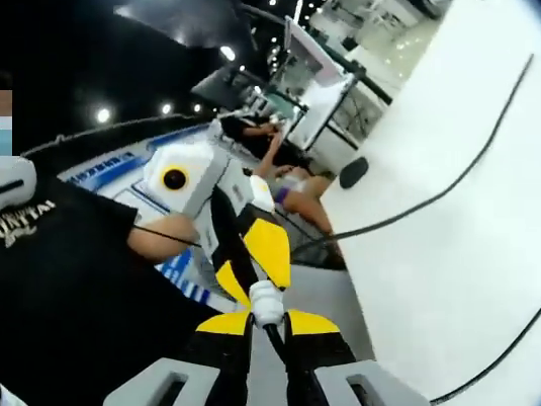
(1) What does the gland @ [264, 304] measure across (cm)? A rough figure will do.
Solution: 2 centimeters.
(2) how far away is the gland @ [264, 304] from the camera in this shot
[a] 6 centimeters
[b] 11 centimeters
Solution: [b] 11 centimeters
